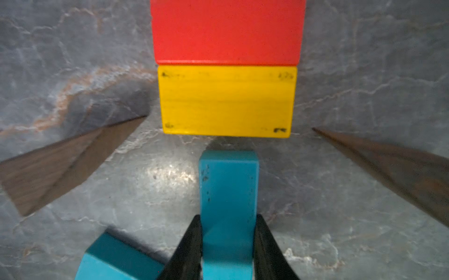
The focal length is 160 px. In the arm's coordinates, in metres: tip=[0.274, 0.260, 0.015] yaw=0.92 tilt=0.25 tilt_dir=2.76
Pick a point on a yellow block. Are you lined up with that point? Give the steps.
Yellow block: pixel (217, 100)
Going straight down, the gripper lands at: (225, 226)
Offset right in the image ≈ -0.004 m
Offset up in the image ≈ 0.069 m
Image right, in the arm's axes = (cos(yaw), sin(yaw)) = (cos(0.92), sin(0.92)) = (0.606, 0.796)
Image up, in the arm's axes = (-sin(yaw), cos(yaw)) = (-0.796, 0.606)
Move = offset right × image right + offset up × image up = -0.004 × (0.606, 0.796) + 0.069 × (-0.796, 0.606) = (-0.057, 0.039) m
New position = tip + move = (0.274, 0.260) + (-0.057, 0.039) = (0.217, 0.299) m
Distance to move = √((-0.057)² + 0.039²) = 0.069 m
Lined up (within 0.02 m)? 0.069 ≥ 0.02, so no
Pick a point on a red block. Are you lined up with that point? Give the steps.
Red block: pixel (233, 32)
Going straight down, the gripper lands at: (225, 226)
Offset right in the image ≈ 0.003 m
Offset up in the image ≈ 0.095 m
Image right, in the arm's axes = (cos(yaw), sin(yaw)) = (cos(0.92), sin(0.92)) = (0.606, 0.796)
Image up, in the arm's axes = (-sin(yaw), cos(yaw)) = (-0.796, 0.606)
Move = offset right × image right + offset up × image up = 0.003 × (0.606, 0.796) + 0.095 × (-0.796, 0.606) = (-0.074, 0.060) m
New position = tip + move = (0.274, 0.260) + (-0.074, 0.060) = (0.200, 0.320) m
Distance to move = √((-0.074)² + 0.060²) = 0.095 m
Lined up (within 0.02 m)? 0.095 ≥ 0.02, so no
